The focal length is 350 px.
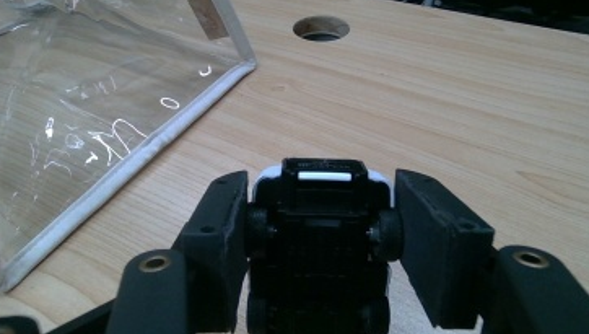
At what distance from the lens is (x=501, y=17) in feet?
5.505

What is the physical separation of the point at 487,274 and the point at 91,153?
0.211 metres

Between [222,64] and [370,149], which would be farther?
[222,64]

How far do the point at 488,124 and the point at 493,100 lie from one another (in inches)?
1.07

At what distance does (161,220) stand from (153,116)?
0.085 m

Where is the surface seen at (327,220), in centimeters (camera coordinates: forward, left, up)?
(9.3, -0.9, -1.4)

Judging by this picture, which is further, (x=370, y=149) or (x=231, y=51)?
(x=231, y=51)

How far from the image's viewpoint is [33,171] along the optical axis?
19.8 centimetres

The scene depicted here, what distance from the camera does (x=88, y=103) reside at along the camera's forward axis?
240mm

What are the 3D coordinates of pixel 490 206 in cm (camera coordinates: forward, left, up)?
(17.5, -9.7, -1.9)

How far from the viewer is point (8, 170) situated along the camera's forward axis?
199 mm

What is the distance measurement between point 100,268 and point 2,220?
65mm

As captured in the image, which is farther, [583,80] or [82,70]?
[82,70]

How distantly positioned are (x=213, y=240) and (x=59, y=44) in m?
0.318

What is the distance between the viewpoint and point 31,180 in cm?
19.3

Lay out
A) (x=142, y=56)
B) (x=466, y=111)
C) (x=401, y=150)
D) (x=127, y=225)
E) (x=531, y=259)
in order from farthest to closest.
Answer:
(x=142, y=56) → (x=466, y=111) → (x=401, y=150) → (x=127, y=225) → (x=531, y=259)

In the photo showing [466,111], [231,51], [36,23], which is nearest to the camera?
[466,111]

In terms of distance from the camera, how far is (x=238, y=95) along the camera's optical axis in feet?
0.800

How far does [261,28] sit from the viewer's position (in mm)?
312

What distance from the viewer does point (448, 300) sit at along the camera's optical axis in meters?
0.072

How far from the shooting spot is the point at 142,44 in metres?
0.294

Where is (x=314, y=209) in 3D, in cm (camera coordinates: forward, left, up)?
(9.5, -0.5, -1.1)

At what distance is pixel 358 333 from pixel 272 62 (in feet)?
0.718
